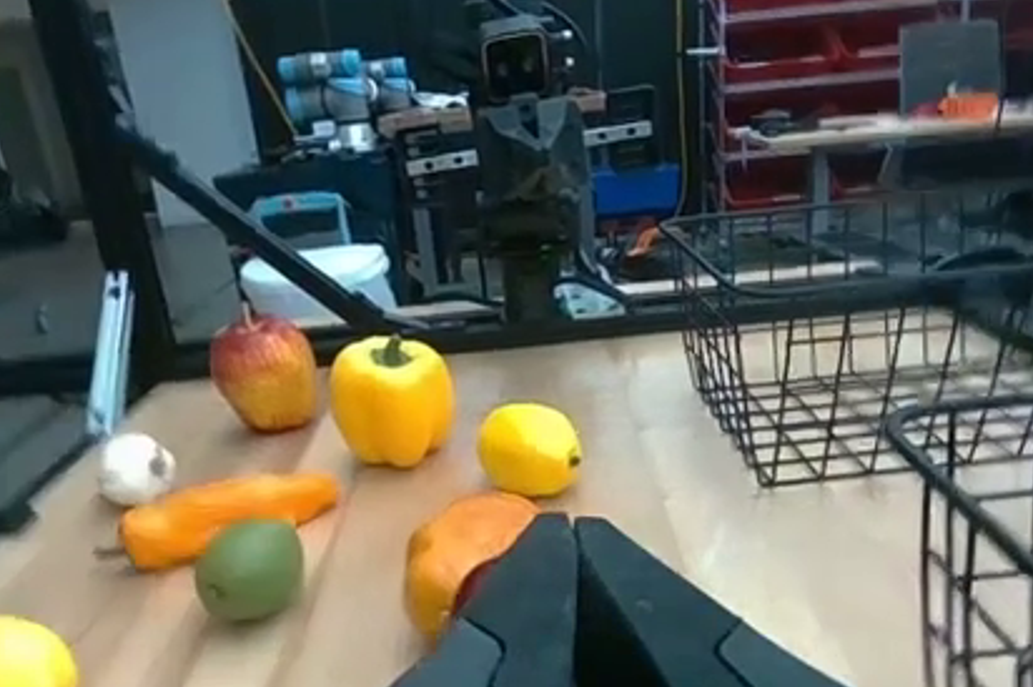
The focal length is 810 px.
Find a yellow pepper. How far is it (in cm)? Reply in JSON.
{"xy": [392, 402], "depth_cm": 50.5}
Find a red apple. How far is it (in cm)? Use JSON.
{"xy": [264, 367], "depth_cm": 58.5}
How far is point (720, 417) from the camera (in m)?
0.56
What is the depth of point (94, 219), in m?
0.70
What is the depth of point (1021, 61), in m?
3.58
